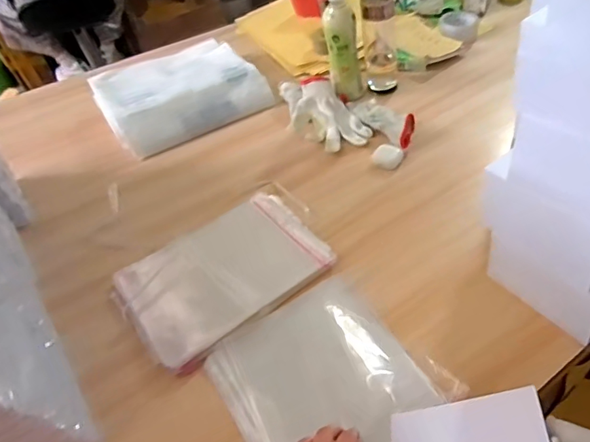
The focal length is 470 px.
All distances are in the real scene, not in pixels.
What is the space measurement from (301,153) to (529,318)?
0.490 meters

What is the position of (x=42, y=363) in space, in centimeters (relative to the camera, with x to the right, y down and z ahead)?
(-27.4, 15.9, 57.6)

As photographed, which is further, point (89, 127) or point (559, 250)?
point (89, 127)

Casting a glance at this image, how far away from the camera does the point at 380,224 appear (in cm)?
69.3

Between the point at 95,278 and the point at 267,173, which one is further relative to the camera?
the point at 267,173

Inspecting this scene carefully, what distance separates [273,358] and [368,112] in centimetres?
52.2

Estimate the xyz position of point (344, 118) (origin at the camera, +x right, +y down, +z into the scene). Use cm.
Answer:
(9.7, -19.5, 88.9)

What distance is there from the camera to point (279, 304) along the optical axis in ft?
2.051

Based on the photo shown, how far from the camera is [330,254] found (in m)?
0.663

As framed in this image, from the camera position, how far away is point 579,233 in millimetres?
436

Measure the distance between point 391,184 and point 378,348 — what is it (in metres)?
0.306

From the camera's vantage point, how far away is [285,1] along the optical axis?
1.298 m

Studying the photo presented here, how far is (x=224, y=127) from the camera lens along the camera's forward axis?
3.225 feet

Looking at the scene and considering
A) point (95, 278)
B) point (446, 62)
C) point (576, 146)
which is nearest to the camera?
point (576, 146)

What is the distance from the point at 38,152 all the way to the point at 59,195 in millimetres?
87

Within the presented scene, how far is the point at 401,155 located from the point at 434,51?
345 millimetres

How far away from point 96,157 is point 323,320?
0.632 meters

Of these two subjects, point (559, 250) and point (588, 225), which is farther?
point (559, 250)

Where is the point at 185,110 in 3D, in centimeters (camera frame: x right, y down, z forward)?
(-20.1, -21.0, 94.0)

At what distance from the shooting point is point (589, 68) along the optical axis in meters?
0.349

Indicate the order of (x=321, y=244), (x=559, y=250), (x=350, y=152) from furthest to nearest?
(x=350, y=152) > (x=321, y=244) > (x=559, y=250)

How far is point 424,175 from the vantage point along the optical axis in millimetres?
764

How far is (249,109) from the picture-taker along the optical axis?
947 mm
